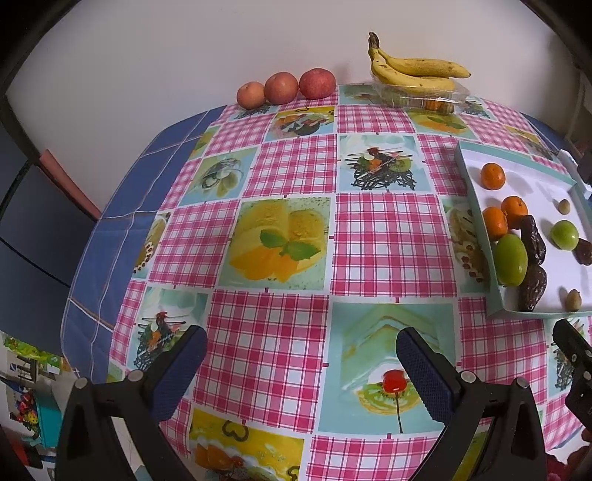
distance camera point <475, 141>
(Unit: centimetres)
Depth: 24 centimetres.

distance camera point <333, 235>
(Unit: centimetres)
Depth: 23 centimetres.

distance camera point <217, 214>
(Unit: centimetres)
Depth: 28 centimetres.

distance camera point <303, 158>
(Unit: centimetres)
Depth: 30 centimetres.

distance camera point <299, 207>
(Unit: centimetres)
Depth: 25 centimetres.

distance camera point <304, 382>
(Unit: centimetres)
Depth: 17 centimetres.

